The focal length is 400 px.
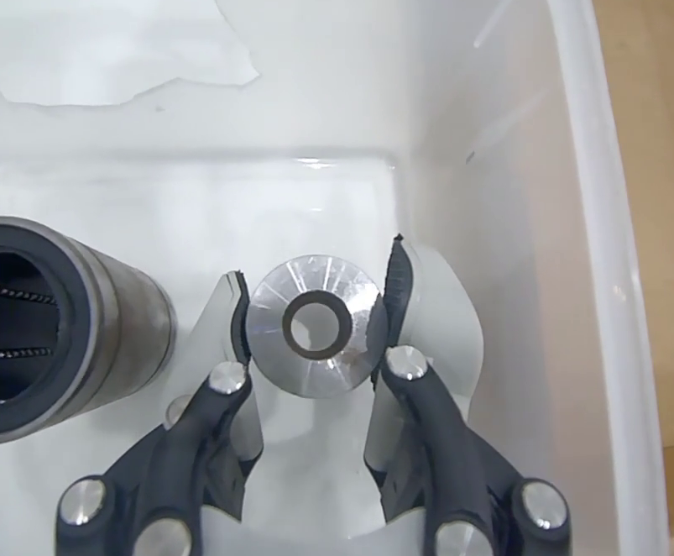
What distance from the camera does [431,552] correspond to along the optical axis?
5.6cm

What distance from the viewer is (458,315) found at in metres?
0.101

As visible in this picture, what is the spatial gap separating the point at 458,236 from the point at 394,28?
2.62 inches

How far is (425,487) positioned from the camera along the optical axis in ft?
0.226

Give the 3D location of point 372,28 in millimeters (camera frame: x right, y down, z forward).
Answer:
(9, -68, 108)

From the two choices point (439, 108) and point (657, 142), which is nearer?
point (439, 108)

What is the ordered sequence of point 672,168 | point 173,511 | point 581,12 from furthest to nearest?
point 672,168, point 581,12, point 173,511

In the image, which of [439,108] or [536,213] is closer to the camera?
[536,213]

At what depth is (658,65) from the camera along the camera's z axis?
205 millimetres

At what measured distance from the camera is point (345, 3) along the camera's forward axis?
9.9 centimetres

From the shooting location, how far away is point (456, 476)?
0.221 feet

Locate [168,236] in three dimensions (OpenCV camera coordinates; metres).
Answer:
(-0.071, -0.017, 0.164)

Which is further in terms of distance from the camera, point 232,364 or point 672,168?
point 672,168

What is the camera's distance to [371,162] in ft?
0.588

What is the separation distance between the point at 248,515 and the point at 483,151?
0.156 meters

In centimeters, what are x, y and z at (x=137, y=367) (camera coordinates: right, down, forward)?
(-6.5, 2.9, 12.6)

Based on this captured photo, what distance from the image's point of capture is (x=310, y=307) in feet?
0.375

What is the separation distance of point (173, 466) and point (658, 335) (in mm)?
211

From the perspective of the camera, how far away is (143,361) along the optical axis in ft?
0.431

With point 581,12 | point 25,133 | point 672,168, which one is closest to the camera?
point 581,12

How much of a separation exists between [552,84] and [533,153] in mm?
15

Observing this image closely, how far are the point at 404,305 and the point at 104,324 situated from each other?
0.074 m

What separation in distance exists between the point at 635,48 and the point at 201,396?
0.878ft
